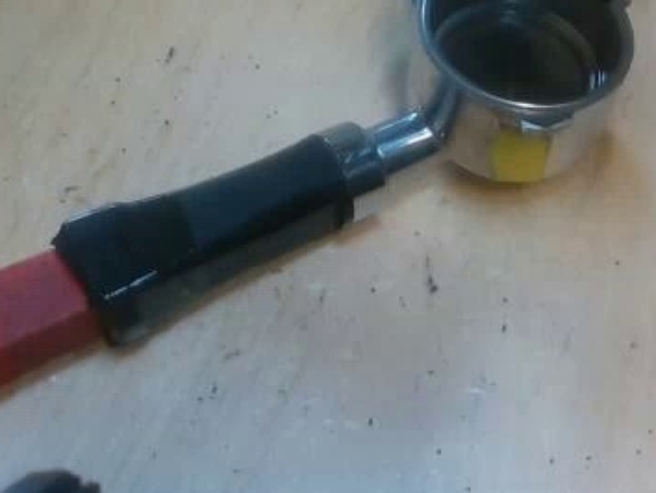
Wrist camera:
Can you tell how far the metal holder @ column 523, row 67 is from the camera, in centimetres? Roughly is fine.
approx. 31 centimetres
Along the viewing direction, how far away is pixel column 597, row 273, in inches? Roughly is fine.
approx. 12 inches
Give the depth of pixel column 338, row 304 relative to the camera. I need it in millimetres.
approx. 299 millimetres
